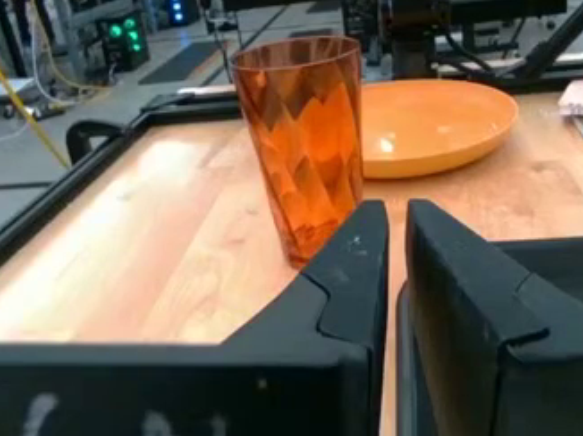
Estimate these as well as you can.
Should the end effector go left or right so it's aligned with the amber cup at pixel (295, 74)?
left

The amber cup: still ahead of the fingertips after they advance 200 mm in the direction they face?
yes

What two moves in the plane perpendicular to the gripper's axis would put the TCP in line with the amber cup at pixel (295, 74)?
left: 39 mm / down: 30 mm

